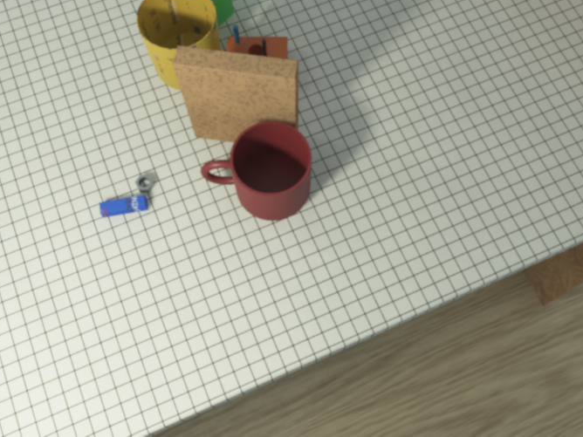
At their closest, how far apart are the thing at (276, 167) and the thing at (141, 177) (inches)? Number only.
3
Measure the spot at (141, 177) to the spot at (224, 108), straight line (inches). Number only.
5
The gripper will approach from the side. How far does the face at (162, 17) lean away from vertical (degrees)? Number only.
2
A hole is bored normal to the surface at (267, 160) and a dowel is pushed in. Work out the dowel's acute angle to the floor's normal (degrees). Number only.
0
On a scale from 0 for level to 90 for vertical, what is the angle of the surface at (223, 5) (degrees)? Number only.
90
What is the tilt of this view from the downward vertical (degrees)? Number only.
20
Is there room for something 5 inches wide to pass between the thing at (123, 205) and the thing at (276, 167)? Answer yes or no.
no
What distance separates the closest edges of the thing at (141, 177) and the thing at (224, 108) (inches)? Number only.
3
